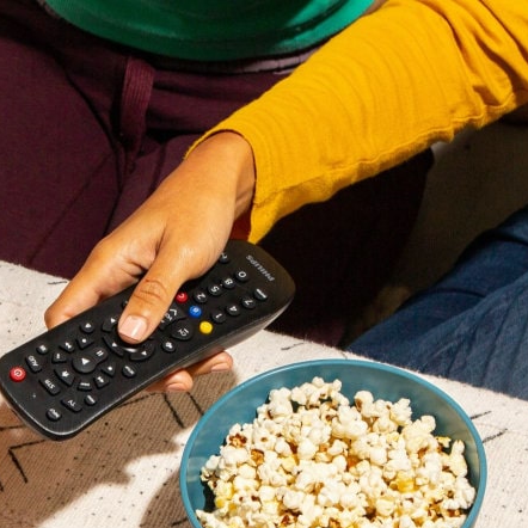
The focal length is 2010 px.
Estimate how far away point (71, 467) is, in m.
1.066
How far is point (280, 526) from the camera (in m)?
0.967
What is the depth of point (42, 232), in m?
1.339
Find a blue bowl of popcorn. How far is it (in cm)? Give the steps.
Position in the image: (335, 490)
Edges: (183, 499), (484, 482)
Apparent size = √((484 − 183)² + (499 − 482)²) = 301 px
Real size ≈ 14.6 cm
Depth = focal length × real size ÷ apparent size = 2010 × 14.6 ÷ 301 = 97.5 cm
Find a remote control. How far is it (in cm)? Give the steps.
Position in the image: (126, 368)
Edges: (7, 403), (286, 274)
Apparent size = √((286 − 7)² + (403 − 274)²) = 307 px
Real size ≈ 15.4 cm
Depth = focal length × real size ÷ apparent size = 2010 × 15.4 ÷ 307 = 100.8 cm
